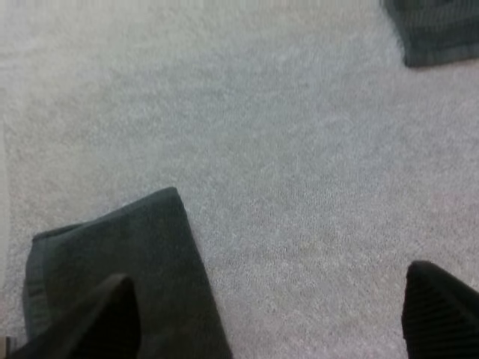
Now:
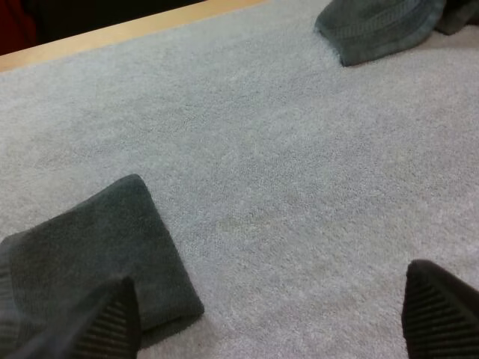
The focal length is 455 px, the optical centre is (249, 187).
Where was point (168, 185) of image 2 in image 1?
[202, 195]
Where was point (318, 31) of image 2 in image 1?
[385, 6]
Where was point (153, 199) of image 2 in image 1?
[187, 212]
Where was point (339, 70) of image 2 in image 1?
[400, 72]
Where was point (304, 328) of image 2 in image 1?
out of view
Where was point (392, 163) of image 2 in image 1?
[436, 212]
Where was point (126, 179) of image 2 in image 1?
[163, 194]
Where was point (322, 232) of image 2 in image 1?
[354, 284]
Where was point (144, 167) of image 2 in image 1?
[179, 167]
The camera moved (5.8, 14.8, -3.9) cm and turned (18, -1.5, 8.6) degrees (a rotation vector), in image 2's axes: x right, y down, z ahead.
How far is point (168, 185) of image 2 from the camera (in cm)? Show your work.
Match in image 1: (202, 195)
Lens distortion: small
Corrected for the turn = (202, 195) rotated by (-18, 1.5, -8.6) degrees = (225, 350)
Shift in y = 350 - 185 = 165 px
Pixels from centre = 350 - 187 = 163 px
Depth = (focal length × move down - pixels from centre × move ahead) / shift = (455 × 14.8 - 163 × (-3.9)) / 165 = (6734 - (-635.7)) / 165 = 7369.7 / 165 = 44.7 cm
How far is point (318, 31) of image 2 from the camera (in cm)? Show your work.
Match in image 1: (385, 6)
Lens distortion: small
Corrected for the turn = (385, 6) rotated by (-18, 1.5, -8.6) degrees = (371, 139)
Shift in y = 139 - 31 = 108 px
Pixels from centre = 139 - 187 = -48 px
Depth = (focal length × move down - pixels from centre × move ahead) / shift = (455 × 14.8 - (-48) × (-3.9)) / 108 = (6734 - 187.2) / 108 = 6546.8 / 108 = 60.6 cm
